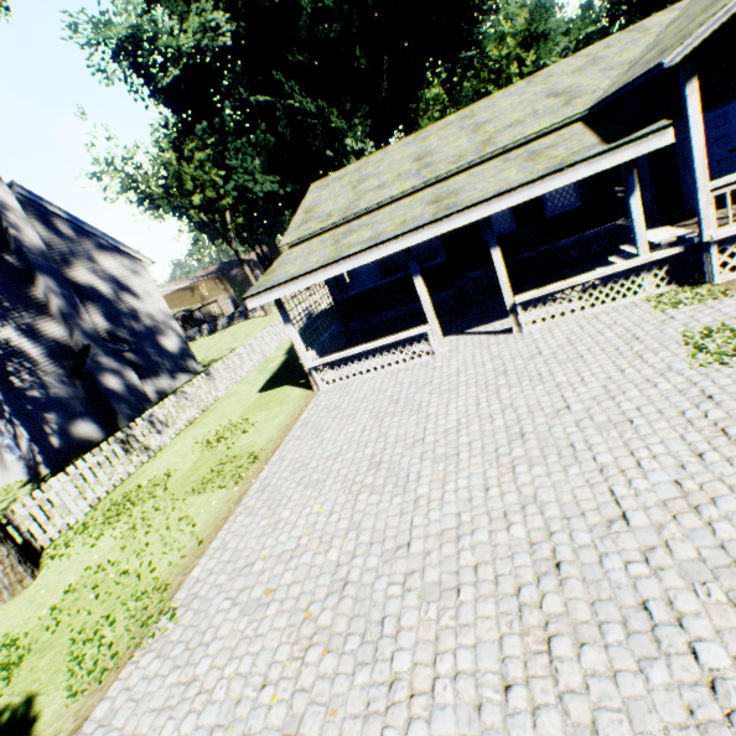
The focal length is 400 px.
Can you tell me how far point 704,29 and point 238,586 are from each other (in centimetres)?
1167

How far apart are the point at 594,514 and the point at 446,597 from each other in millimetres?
1926

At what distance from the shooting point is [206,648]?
488 centimetres

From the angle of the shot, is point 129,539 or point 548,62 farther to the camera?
point 548,62

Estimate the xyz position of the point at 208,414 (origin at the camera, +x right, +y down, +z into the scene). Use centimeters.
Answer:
(-596, 173, 1471)

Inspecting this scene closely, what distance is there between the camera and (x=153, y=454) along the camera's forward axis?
12.5 m

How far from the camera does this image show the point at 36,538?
10.0m

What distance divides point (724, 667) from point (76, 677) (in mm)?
7160

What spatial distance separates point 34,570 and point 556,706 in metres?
10.0

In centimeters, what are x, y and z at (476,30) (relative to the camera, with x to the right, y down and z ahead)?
(1080, -3379, 3986)

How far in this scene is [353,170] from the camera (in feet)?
57.5

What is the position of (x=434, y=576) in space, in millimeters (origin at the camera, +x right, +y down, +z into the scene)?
(764, 2417, 4611)

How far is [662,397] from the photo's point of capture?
236 inches

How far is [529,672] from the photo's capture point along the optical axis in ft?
11.1

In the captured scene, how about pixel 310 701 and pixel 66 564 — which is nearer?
pixel 310 701

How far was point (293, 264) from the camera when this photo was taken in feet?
38.5

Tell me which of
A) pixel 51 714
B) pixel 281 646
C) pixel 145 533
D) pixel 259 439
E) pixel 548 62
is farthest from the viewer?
pixel 548 62

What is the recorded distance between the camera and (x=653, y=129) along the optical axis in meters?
7.73

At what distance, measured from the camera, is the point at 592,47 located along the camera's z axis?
15.0m

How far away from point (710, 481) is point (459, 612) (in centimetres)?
310

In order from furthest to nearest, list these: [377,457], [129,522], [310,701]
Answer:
[129,522], [377,457], [310,701]

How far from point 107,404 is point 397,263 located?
17333 mm

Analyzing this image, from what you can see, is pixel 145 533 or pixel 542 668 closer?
pixel 542 668
